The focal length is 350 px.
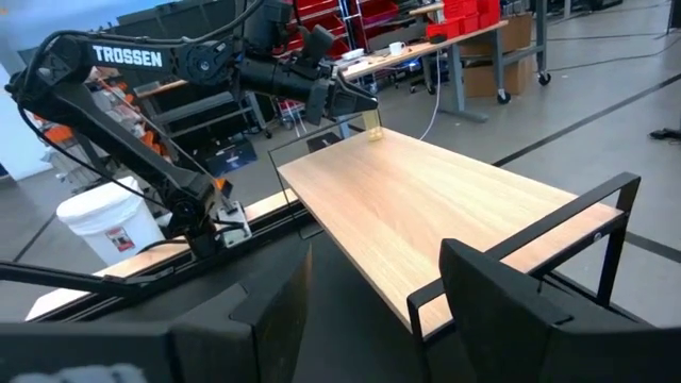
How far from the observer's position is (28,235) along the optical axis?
315.3cm

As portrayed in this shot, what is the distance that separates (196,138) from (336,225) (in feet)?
12.025

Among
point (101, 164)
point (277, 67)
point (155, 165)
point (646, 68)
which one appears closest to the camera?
point (277, 67)

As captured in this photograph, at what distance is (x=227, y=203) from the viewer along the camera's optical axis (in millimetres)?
772

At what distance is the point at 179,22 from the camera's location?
147.49 inches

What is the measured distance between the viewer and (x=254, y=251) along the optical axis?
62.9 centimetres

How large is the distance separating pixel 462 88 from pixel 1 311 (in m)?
3.963

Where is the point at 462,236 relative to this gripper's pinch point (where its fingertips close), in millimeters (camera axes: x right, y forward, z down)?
(93, 187, 19)

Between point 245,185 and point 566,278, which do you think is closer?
point 566,278

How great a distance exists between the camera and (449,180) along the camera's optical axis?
1.262 ft

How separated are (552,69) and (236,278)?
14.079ft

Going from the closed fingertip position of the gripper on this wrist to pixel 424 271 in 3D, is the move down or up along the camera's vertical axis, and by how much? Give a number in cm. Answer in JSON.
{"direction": "down", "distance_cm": 4.3}

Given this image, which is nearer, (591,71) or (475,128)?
(475,128)

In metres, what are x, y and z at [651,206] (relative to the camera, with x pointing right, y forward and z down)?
(1.471, 1.622, 0.063)

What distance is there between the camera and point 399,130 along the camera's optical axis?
3348 millimetres

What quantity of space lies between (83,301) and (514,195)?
0.700 m

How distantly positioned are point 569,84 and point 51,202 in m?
5.517

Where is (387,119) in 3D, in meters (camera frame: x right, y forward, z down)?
(0.495, 3.725, -0.798)

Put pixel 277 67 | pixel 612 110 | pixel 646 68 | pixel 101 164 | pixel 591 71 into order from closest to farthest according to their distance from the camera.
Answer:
1. pixel 277 67
2. pixel 101 164
3. pixel 612 110
4. pixel 646 68
5. pixel 591 71

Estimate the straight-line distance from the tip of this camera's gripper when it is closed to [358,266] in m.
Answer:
0.202

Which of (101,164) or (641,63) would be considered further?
(641,63)

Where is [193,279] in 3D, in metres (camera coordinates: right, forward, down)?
(-0.260, 0.600, 0.150)

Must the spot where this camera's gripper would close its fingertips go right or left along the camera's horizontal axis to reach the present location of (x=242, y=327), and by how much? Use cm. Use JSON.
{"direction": "left", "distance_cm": 2.7}

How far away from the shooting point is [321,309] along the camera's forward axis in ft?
1.531

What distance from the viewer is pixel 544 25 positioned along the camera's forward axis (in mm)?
3215

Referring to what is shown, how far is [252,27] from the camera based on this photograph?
466mm

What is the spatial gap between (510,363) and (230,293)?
58 millimetres
